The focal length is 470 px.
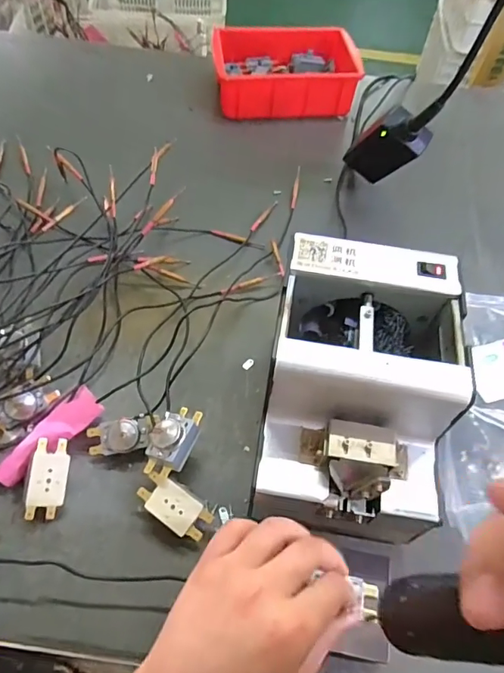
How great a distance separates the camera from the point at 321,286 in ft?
1.159

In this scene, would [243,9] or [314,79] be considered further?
[243,9]

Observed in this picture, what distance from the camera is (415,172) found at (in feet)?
2.076

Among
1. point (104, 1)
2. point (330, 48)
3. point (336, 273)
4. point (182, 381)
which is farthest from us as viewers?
point (104, 1)

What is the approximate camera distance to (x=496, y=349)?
0.400m

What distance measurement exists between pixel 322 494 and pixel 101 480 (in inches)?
7.42

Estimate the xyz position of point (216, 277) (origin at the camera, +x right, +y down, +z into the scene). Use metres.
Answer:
(-0.039, -0.065, 0.518)

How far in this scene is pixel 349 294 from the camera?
35.4 centimetres

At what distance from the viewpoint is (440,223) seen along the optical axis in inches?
23.02

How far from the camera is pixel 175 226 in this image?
550 mm

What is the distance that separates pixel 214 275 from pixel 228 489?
0.764ft

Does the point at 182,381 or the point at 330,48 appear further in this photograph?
the point at 330,48

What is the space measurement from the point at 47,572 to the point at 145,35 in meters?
1.541

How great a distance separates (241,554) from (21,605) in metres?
0.183

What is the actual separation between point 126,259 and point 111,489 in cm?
23.0

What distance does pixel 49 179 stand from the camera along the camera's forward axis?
578 millimetres

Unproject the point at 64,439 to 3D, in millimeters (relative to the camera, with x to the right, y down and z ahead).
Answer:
(-150, 82, 376)

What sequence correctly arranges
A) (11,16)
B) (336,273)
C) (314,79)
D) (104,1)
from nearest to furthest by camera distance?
(336,273), (314,79), (11,16), (104,1)

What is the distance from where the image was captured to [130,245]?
473mm

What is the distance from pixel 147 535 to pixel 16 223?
0.384m

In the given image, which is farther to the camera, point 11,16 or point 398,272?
point 11,16

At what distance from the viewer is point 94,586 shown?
0.335m

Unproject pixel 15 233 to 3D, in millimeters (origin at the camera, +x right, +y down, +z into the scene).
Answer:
(-270, -118, 536)
